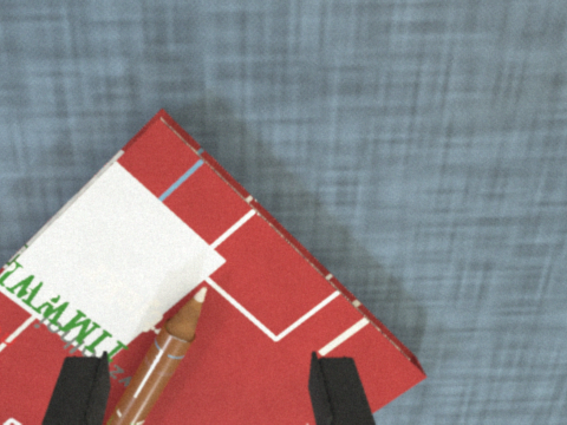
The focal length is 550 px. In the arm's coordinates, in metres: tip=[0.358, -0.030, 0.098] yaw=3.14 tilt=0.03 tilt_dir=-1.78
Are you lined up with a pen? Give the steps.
Pen: pixel (158, 365)
Spot straight below the gripper: (209, 246)
Error right in the picture ≈ -0.015 m
Error up in the picture ≈ -0.036 m
Picture right, in the arm's axes = (cos(yaw), sin(yaw)) = (cos(3.14), sin(3.14)) = (-1.000, 0.002)
Picture up, in the arm's axes = (-sin(yaw), cos(yaw)) = (-0.002, -1.000)
Move = error right × picture right + error up × picture up = -0.015 × (-1.000, 0.002) + (-0.036) × (-0.002, -1.000) = (0.015, 0.036) m
Goal = tip + move = (0.358, -0.030) + (0.015, 0.036) = (0.373, 0.006) m
Length of the move = √(0.015² + 0.036²) = 0.039 m
Lined up (within 0.02 m)? 0.039 ≥ 0.02, so no
